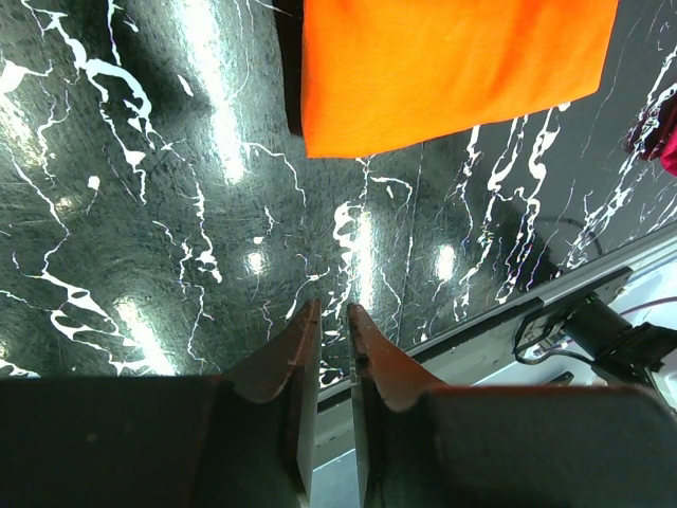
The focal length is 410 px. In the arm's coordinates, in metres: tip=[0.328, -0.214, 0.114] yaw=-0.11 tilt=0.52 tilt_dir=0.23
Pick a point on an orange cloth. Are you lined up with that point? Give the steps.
Orange cloth: at (400, 73)
Where the gripper would land: (245, 183)
Offset right in the picture ≈ 0.069 m
Offset up in the picture ≈ 0.055 m
Picture right, in the arm's axes = (cos(yaw), sin(yaw)) = (cos(-0.11), sin(-0.11)) = (0.994, -0.110)
Picture up, in the arm's axes = (-sin(yaw), cos(yaw)) = (0.110, 0.994)
Move = offset right * picture right + offset up * picture up = 0.069 * (0.994, -0.110) + 0.055 * (0.110, 0.994) = (0.075, 0.047) m
Target = tip + move = (0.328, -0.214) + (0.075, 0.047) = (0.403, -0.167) m
Distance to move = sqrt(0.075^2 + 0.047^2) = 0.089 m
Lined up (within 0.02 m)? 0.089 >= 0.02, so no
